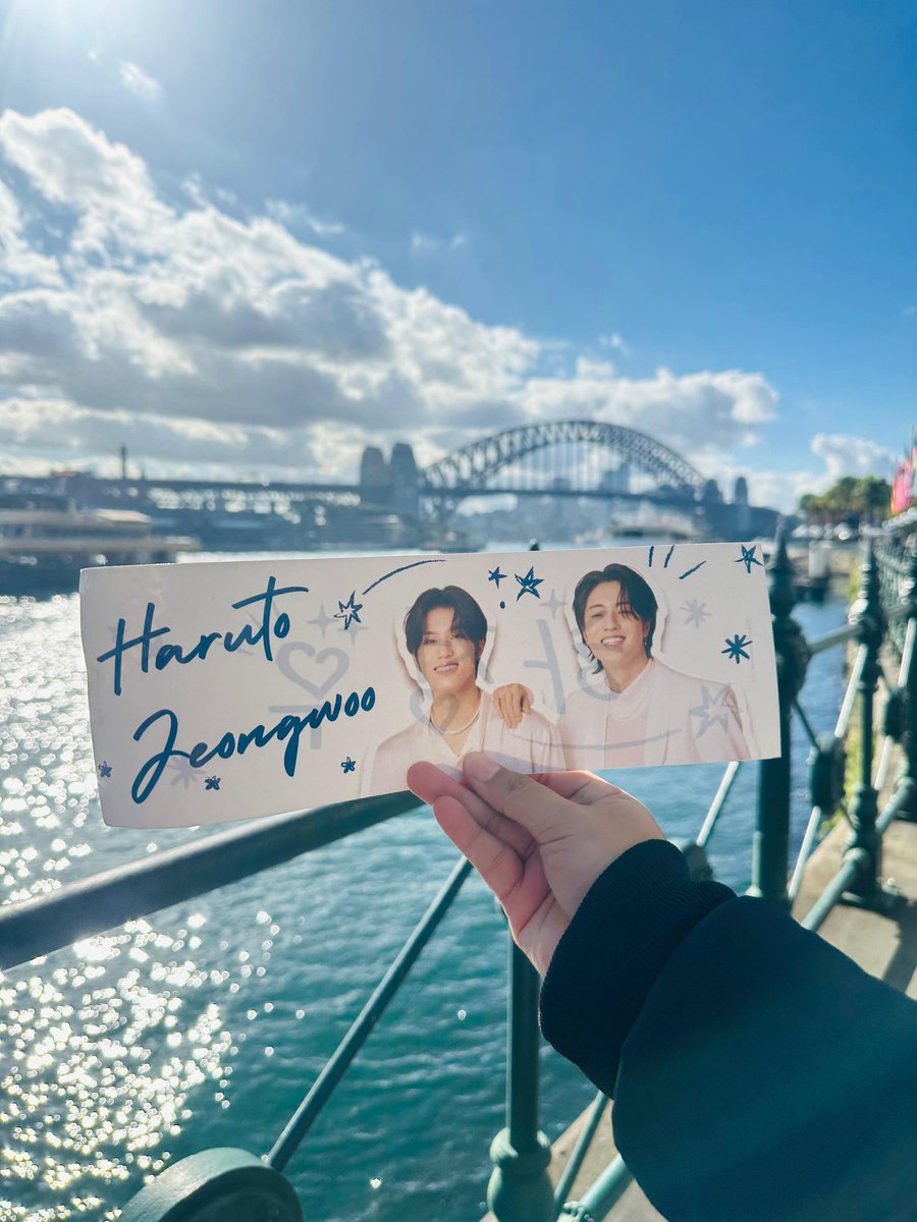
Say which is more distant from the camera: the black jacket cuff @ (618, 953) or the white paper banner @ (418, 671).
Looks like the white paper banner.

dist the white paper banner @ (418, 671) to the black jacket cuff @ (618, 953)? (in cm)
I'd say 14.3 cm.

